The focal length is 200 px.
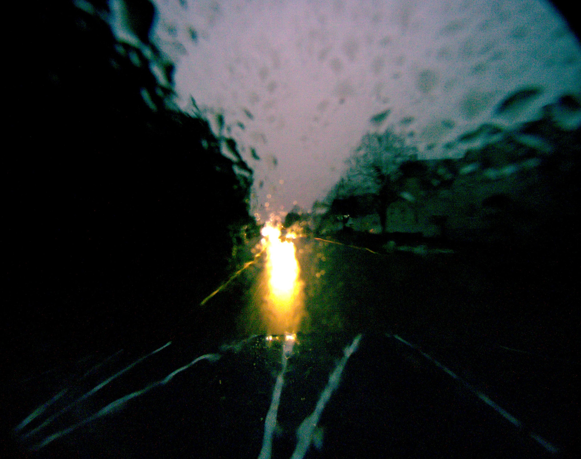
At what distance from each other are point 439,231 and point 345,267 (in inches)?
745

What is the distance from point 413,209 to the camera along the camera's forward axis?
24539mm

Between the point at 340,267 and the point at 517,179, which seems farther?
the point at 517,179

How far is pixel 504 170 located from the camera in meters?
14.9

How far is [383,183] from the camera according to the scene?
20.1 meters

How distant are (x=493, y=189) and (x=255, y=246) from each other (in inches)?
783

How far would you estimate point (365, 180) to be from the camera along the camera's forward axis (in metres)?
21.4

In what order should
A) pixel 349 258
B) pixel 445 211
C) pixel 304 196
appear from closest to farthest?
pixel 349 258
pixel 445 211
pixel 304 196

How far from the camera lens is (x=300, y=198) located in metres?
44.7

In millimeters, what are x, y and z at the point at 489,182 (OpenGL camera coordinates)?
(15252, 3790, -15737)

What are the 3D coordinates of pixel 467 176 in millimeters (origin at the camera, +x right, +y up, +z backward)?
(15296, 4835, -17714)

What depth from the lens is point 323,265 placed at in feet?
29.4

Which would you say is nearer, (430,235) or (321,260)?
(321,260)

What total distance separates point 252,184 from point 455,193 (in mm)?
18502

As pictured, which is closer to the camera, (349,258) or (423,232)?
(349,258)

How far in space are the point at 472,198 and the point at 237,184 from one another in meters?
19.1

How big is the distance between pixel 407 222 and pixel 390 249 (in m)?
15.6

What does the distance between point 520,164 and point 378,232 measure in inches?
672

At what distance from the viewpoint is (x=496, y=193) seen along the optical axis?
15232mm

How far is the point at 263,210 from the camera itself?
135 feet

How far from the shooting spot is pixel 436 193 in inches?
958

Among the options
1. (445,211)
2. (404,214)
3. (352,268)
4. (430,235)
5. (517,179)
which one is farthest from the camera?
(404,214)

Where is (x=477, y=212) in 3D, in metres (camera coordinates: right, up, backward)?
(15.28, 1.59, -16.77)
